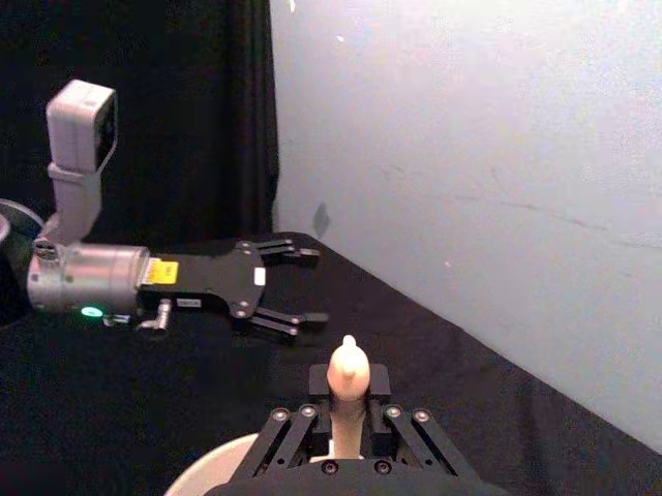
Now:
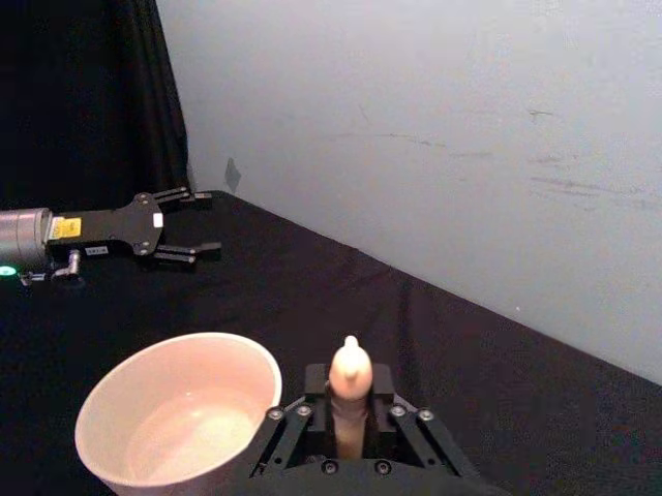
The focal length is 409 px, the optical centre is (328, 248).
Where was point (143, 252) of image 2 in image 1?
[240, 314]
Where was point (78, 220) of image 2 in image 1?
[174, 265]
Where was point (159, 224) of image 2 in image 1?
[261, 282]
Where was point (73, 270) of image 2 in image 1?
[162, 324]
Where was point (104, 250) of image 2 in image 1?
[197, 304]
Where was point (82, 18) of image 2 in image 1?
[201, 53]
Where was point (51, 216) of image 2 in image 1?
[147, 256]
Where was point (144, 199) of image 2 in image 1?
[246, 249]
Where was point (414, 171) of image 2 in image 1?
[555, 252]
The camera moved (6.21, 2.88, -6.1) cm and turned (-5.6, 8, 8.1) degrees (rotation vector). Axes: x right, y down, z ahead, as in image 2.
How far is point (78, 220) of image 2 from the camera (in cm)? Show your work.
Same point in image 1: (174, 265)
Lens distortion: small
With the camera's turn undone = (174, 265) rotated by (5.6, -8, -8.1) degrees = (107, 252)
Parallax in y = 252 - 220 = 32 px
Pixels from centre = 252 - 248 = 4 px
Depth = (focal length · move down - pixels from centre · move ahead) / parallax = (409 · 2.88 - 4 · (-6.1)) / 32 = (1177.92 - (-24.4)) / 32 = 1202.32 / 32 = 37.6 cm
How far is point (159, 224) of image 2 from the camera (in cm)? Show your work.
Same point in image 1: (261, 282)
Lens distortion: small
With the camera's turn undone = (261, 282) rotated by (5.6, -8, -8.1) degrees = (204, 256)
Parallax in x = 204 - 159 = 45 px
Pixels from centre = 204 - 328 = -124 px
Depth = (focal length · move right - pixels from centre · move ahead) / parallax = (409 · 6.21 - (-124) · (-6.1)) / 45 = (2539.89 - 756.4) / 45 = 1783.49 / 45 = 39.6 cm
